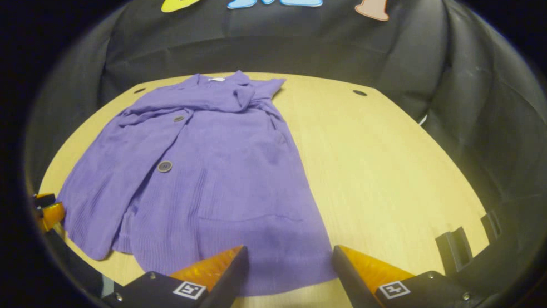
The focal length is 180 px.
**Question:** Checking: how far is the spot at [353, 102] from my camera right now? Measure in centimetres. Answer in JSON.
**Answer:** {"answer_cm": 45.4}

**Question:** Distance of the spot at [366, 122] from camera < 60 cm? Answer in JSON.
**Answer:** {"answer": true}

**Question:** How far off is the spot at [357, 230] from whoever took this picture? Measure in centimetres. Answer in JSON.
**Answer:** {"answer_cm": 16.2}

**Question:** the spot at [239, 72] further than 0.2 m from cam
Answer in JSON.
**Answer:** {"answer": true}

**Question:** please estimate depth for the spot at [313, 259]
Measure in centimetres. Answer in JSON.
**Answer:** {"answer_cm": 13.4}

